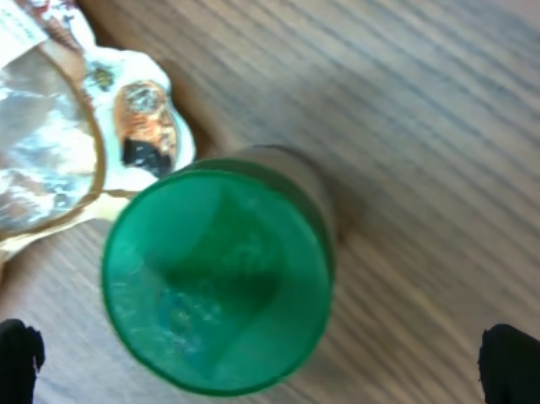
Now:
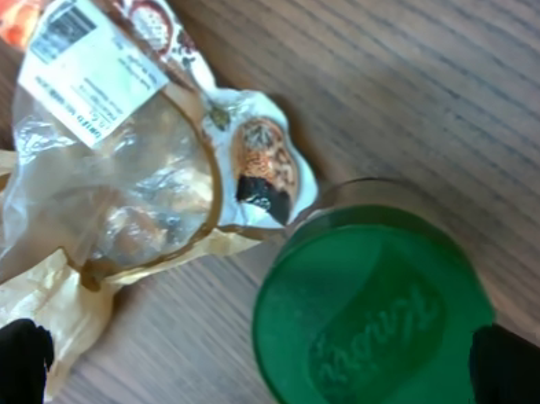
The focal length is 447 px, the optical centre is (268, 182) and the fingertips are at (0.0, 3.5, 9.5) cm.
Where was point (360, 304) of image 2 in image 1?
[203, 248]
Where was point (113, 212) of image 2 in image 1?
out of view
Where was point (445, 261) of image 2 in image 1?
[283, 205]
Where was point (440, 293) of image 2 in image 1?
[278, 236]
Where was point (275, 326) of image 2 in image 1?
[123, 271]
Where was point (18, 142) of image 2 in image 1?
out of view
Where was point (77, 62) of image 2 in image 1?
out of view
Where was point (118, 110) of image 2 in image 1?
out of view
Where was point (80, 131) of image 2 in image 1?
out of view
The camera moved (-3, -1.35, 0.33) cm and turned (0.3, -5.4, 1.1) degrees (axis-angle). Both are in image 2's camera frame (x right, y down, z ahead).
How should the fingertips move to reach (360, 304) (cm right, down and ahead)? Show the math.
Match in image 1: (203, 248)
Lens distortion: small
Corrected for the turn = (203, 248) rotated by (-0.3, 5.4, -1.1) degrees = (247, 251)
Shift in x = 247 - 360 = -113 px
Pixels from centre = 247 - 268 = -21 px
Depth = (focal length * move right - pixels from centre * move ahead) / shift = (447 * (-3) - (-21) * 0.33) / (-113) = (-1341 - (-6.93)) / (-113) = -1334.07 / (-113) = 11.8 cm
Right of the camera = (x - centre x) * depth / focal length = (360 - 268) * 11.8 / 447 = 2.4 cm
Down from the camera = (y - centre y) * depth / focal length = (304 - 182) * 11.8 / 447 = 3.2 cm
From the fingertips = (right, down, depth) - fingertips = (2.4, 3.2, 11.8) - (0.0, 3.5, 9.5) = (2.4, -0.3, 2.3) cm
Between the fingers? no
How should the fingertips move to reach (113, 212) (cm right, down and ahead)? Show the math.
Match in image 1: out of view, so can't triangulate
Estimated depth ~ 19.3 cm
Right of the camera = (x - centre x) * depth / focal length = (113 - 268) * 19.3 / 447 = -6.7 cm
Down from the camera = (y - centre y) * depth / focal length = (212 - 182) * 19.3 / 447 = 1.3 cm
From the fingertips = (right, down, depth) - fingertips = (-6.7, 1.3, 19.3) - (0.0, 3.5, 9.5) = (-6.7, -2.2, 9.8) cm
Between the fingers? no
